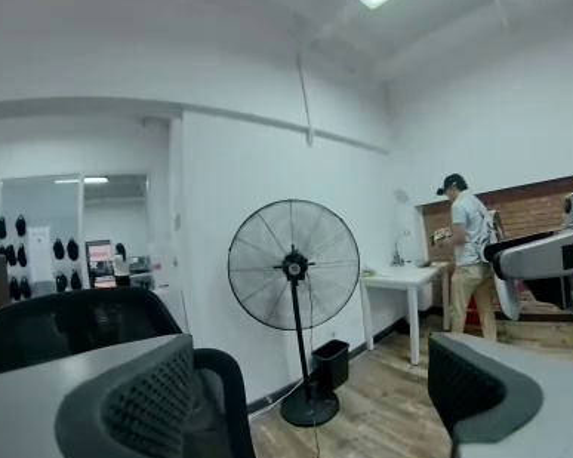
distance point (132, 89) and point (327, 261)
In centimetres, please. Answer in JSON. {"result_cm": 164.7}
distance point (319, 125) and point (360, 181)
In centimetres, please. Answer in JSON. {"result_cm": 71.9}
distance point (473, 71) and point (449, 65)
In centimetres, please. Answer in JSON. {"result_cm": 30.5}
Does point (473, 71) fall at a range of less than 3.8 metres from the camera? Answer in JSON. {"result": true}
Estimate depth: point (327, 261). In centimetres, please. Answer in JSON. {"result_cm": 132.5}
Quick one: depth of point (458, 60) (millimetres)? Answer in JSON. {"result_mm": 1718}
